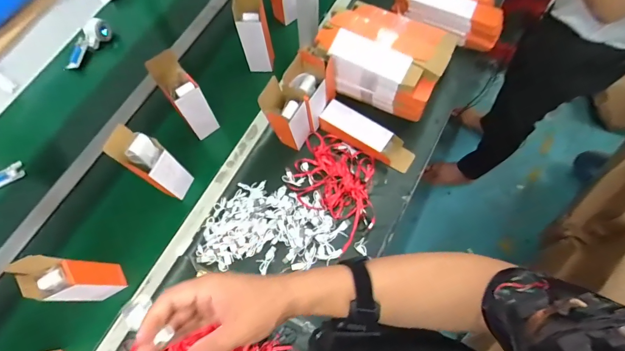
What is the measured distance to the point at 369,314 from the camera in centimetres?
36.7

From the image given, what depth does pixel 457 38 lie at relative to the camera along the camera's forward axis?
0.901 m

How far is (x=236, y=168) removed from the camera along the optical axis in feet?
2.782

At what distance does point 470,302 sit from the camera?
14.82 inches

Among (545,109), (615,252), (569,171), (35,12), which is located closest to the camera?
(35,12)

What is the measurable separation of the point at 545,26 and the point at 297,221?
2.781ft

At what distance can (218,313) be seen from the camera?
1.057 ft

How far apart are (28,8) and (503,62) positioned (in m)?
1.288

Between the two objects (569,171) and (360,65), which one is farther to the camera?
(569,171)

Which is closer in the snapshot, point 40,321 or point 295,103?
point 295,103

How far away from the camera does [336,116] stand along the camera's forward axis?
0.847 m

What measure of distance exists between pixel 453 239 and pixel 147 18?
66.13 inches

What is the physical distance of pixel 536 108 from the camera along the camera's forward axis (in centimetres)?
122.9

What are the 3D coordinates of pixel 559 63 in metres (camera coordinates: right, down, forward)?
(0.702, -0.317, 0.960)

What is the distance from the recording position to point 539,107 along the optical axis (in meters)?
1.223

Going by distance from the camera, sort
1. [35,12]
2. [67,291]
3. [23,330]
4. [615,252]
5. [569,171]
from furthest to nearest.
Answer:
[569,171]
[615,252]
[23,330]
[67,291]
[35,12]

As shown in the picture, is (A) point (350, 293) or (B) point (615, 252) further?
(B) point (615, 252)

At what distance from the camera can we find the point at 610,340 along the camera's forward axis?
23.3cm

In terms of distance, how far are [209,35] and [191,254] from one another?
63.5cm

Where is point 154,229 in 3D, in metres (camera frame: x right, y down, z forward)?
(-0.414, 0.143, 0.865)

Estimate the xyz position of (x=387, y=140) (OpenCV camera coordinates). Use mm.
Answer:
(178, -83, 797)

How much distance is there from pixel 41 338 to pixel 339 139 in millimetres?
879

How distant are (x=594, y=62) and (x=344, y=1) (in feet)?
2.341
